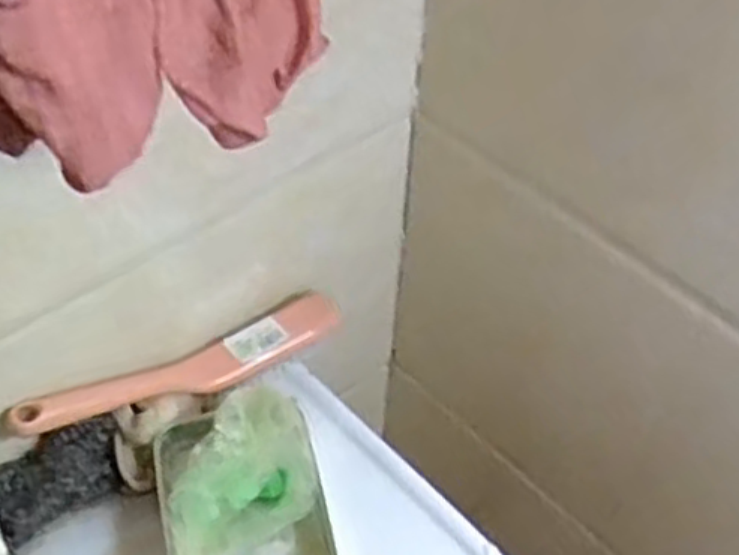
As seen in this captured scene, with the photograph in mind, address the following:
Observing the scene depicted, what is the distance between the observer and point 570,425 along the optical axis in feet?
2.493

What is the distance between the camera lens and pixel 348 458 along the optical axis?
66.7 centimetres

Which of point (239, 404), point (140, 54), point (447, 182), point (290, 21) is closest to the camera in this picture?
point (140, 54)

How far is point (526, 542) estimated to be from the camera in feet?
2.890

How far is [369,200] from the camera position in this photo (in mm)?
728

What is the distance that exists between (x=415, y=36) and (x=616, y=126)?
14.8cm

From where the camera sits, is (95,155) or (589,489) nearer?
(95,155)

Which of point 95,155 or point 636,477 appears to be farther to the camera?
point 636,477

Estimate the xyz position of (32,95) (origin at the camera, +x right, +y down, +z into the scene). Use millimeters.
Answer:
(-113, -61, 329)

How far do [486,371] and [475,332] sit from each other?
3.9cm

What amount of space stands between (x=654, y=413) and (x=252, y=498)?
0.911ft

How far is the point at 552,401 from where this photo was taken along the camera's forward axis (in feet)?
2.498

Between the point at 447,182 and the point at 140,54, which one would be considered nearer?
the point at 140,54

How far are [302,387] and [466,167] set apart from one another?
0.630ft

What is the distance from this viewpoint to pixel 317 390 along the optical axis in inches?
27.24

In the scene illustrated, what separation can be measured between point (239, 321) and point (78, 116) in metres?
0.365

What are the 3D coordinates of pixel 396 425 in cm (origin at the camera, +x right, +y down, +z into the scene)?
(2.6, 14.2, 94.6)

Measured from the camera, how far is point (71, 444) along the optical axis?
617 millimetres

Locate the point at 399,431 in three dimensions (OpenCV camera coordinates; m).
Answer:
(0.029, 0.147, 0.945)

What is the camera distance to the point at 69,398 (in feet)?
2.021

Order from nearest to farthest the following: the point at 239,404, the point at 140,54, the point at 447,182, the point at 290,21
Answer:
the point at 140,54 → the point at 290,21 → the point at 239,404 → the point at 447,182

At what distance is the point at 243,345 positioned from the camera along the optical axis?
681mm

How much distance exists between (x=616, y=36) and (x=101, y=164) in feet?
0.998
